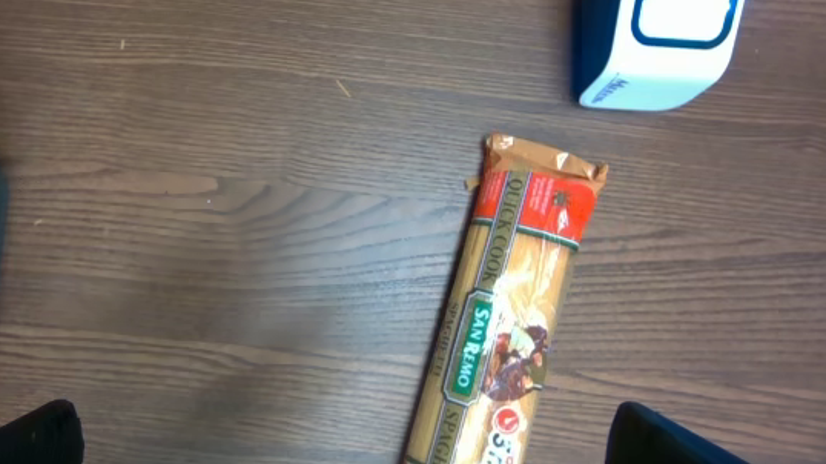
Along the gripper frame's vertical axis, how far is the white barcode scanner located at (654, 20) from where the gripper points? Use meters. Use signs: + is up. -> +0.067
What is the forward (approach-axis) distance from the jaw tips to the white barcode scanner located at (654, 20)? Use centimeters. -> 31.2
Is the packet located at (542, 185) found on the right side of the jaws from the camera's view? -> Yes
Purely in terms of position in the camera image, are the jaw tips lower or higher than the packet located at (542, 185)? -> Lower
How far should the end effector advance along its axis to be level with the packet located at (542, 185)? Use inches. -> 10.8
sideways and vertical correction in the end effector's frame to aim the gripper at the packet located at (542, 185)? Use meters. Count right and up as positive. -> +0.147, -0.041
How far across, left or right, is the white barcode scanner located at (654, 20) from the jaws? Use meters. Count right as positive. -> +0.221
